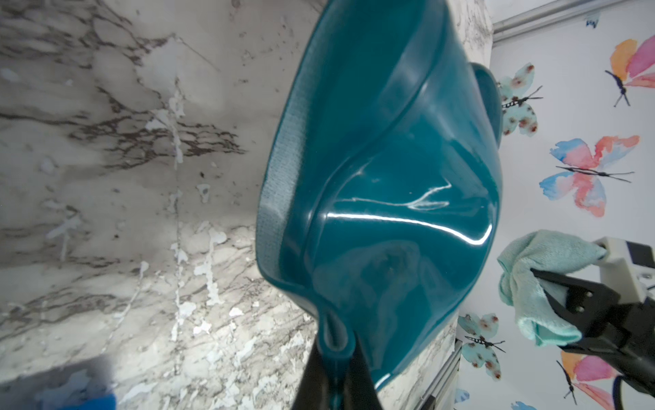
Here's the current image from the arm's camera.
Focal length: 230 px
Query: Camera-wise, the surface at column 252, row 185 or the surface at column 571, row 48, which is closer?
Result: the surface at column 252, row 185
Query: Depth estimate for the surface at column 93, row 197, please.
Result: 9.7 cm
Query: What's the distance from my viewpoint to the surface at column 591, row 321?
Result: 25.1 cm
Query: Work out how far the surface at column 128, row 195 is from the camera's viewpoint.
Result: 10.5 cm
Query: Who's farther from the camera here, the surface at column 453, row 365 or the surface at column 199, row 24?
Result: the surface at column 453, row 365
